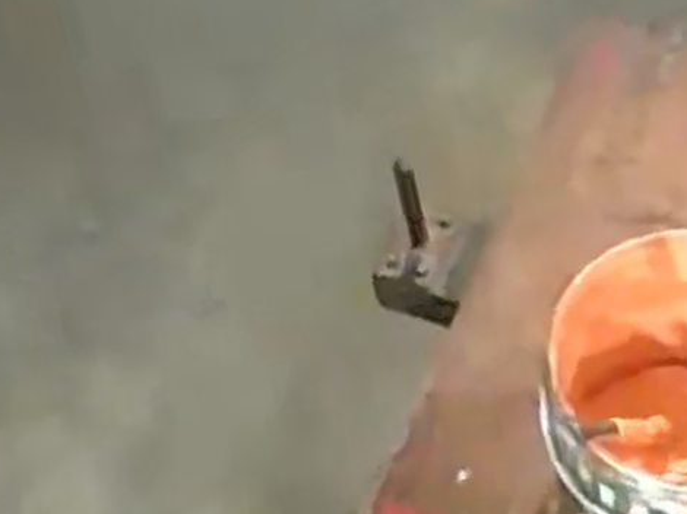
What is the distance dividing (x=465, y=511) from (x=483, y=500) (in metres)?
0.011

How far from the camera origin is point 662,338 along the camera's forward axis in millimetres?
590

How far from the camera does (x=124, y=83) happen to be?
1.978 metres

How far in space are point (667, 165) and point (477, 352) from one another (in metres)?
0.182

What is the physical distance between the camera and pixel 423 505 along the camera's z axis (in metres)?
0.605

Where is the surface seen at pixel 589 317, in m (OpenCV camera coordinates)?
(0.121, 0.030, 0.553)

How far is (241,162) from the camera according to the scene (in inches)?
85.22

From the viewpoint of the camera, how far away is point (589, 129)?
0.753m

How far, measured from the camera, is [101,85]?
193.1 cm

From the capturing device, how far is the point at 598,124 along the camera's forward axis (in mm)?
750

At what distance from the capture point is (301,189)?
6.943 feet

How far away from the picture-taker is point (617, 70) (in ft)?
2.535

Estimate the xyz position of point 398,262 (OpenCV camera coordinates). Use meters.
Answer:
(0.035, 0.004, 0.715)

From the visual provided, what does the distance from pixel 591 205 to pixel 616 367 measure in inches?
5.56

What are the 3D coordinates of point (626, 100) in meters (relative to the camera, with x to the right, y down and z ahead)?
(0.185, -0.102, 0.751)

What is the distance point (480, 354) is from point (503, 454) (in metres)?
0.063

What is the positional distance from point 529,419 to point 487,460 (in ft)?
0.105
